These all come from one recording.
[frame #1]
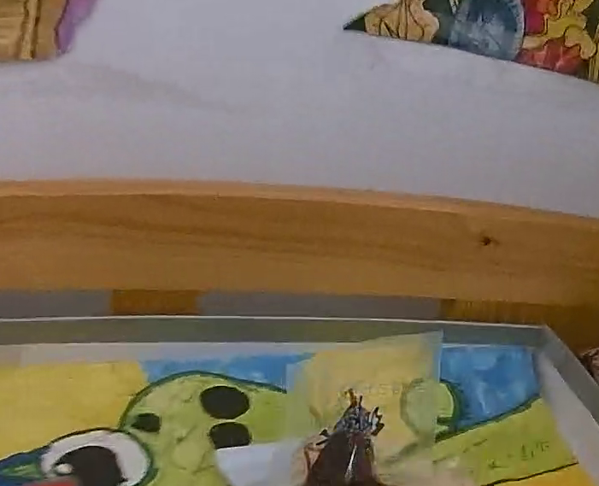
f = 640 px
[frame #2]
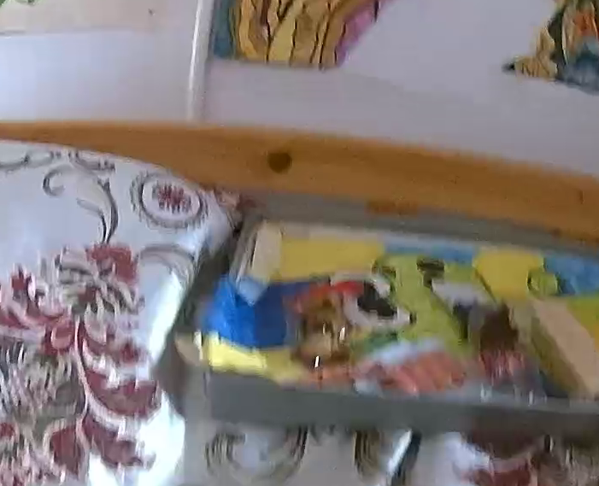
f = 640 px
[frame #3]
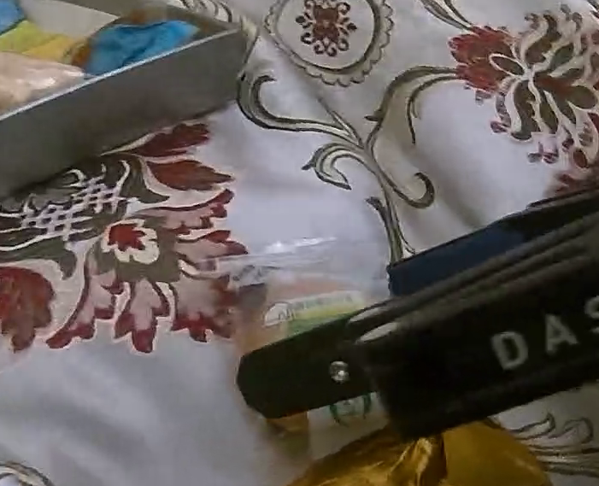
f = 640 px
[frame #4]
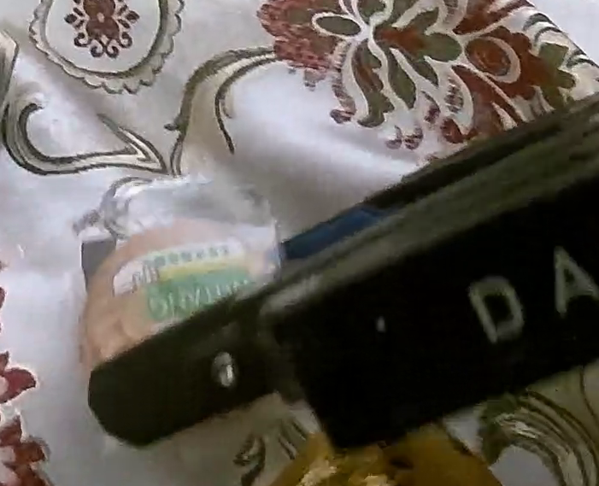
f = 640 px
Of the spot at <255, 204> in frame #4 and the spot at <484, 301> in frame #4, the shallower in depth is the spot at <484, 301> in frame #4.
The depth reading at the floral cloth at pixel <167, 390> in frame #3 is 7 in.
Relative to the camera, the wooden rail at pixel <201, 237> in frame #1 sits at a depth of 13 in.
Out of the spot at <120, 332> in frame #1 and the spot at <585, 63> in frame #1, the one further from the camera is the spot at <585, 63> in frame #1.
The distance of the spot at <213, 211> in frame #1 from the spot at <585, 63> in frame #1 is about 11 in.
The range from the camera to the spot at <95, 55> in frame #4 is 10 in.
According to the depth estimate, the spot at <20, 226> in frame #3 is 8 in from the camera.
